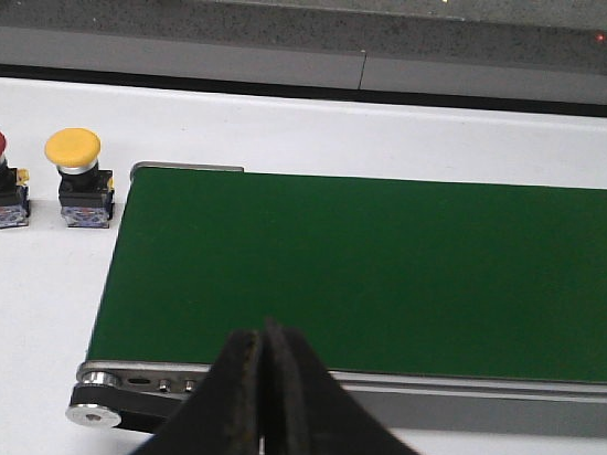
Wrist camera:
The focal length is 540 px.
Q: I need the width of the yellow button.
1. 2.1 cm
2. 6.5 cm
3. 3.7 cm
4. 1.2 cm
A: 3.
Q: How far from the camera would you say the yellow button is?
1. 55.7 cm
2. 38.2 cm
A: 2.
